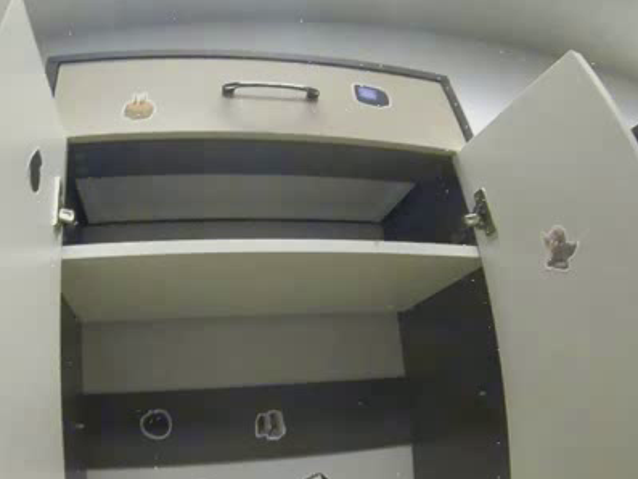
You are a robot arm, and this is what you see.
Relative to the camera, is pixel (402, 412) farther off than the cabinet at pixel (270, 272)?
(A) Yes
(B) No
(A)
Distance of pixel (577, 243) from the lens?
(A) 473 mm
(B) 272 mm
(A)
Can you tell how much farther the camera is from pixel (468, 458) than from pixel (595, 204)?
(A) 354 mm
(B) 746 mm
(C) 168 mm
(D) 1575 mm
(C)
